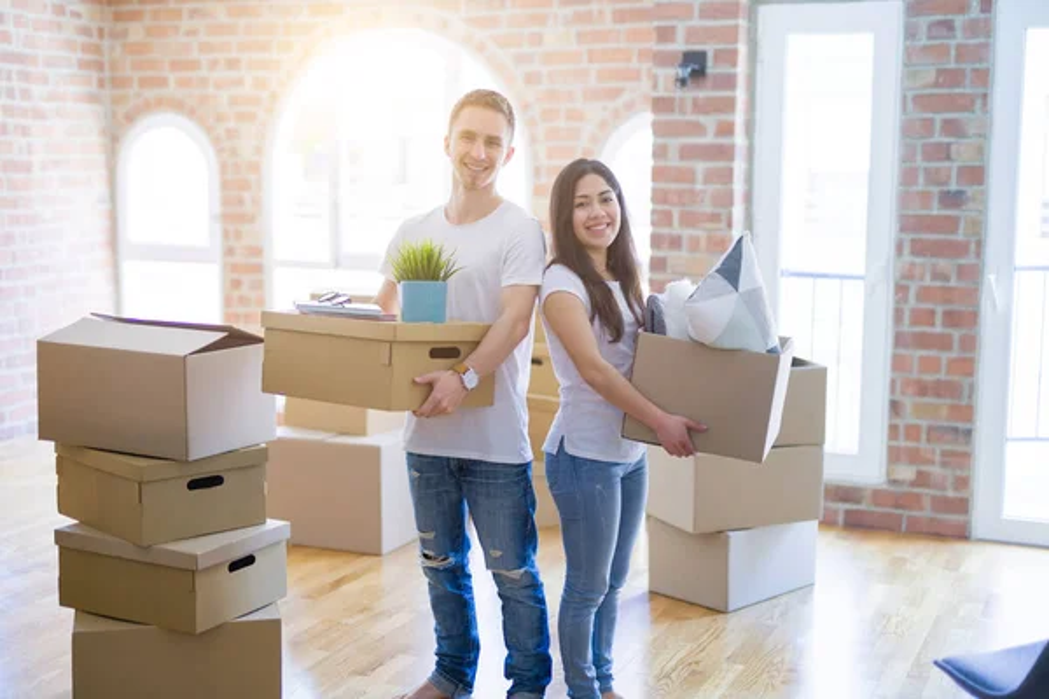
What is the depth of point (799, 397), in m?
3.990
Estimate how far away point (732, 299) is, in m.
2.883
